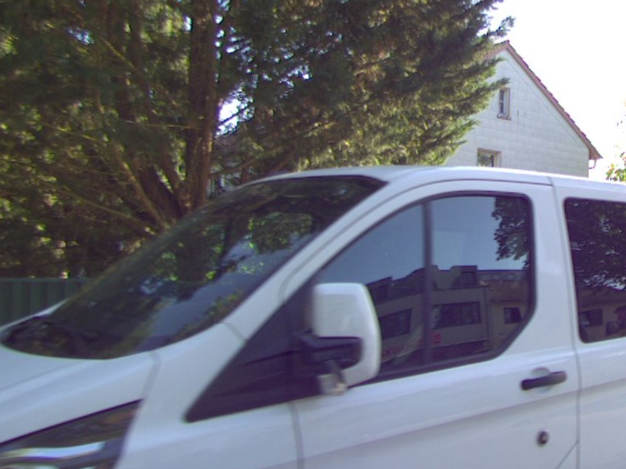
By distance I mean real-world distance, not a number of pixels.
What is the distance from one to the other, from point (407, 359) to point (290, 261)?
1.08 m

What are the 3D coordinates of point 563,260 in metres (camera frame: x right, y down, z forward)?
(0.97, 0.09, 2.94)

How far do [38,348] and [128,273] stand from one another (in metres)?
0.37

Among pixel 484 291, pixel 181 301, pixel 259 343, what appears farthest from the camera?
pixel 484 291

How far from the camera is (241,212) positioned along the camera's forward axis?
2.97 m

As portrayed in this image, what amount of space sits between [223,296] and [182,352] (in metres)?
0.24

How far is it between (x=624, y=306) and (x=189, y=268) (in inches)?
63.7

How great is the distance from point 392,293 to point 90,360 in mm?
900

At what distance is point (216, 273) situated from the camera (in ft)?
9.35

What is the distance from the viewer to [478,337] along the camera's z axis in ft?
9.97

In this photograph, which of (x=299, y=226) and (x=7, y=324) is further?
(x=7, y=324)

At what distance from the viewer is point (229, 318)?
90.9 inches

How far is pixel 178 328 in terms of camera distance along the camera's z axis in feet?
7.92

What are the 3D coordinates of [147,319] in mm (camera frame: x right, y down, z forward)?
(-477, 248, 2478)

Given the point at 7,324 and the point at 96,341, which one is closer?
the point at 96,341

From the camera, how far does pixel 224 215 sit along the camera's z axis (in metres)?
3.08

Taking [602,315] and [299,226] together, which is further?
[602,315]

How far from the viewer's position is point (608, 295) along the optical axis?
117 inches

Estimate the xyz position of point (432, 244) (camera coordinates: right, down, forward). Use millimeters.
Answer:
(409, 31, 2701)

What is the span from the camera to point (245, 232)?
2.76m

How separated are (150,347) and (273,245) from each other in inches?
18.6

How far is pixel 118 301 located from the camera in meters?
2.84

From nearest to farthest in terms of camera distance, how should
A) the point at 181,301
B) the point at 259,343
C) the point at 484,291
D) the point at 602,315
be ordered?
the point at 259,343 → the point at 181,301 → the point at 602,315 → the point at 484,291
